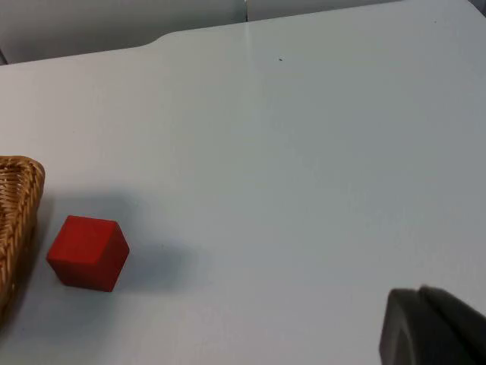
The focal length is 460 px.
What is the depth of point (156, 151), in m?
0.547
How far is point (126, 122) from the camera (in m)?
0.587
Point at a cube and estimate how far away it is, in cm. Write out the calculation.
Pixel: (87, 252)
Opposite edges: (50, 247), (126, 258)
Apparent span = √((126 - 50)² + (258 - 247)²) = 77 px
Physical span ≈ 6.8 cm
Depth = focal length · physical span / apparent span = 460 · 6.8 / 77 = 40.6 cm
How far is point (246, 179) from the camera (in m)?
0.504
